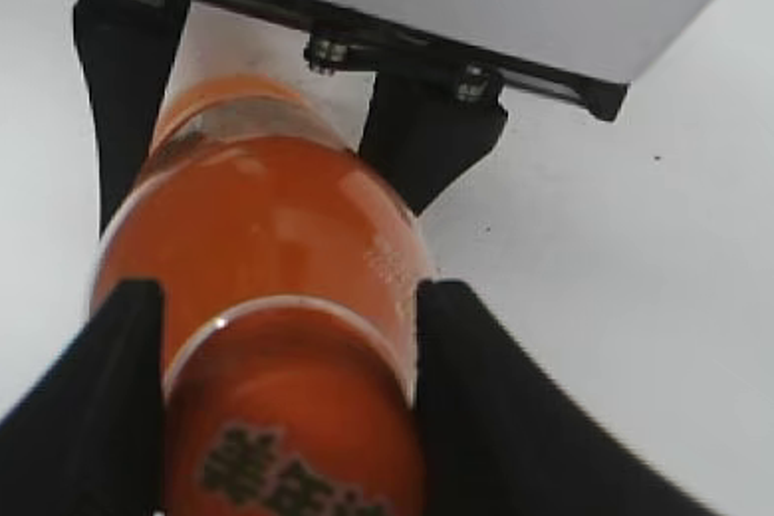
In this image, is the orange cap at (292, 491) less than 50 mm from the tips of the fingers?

yes

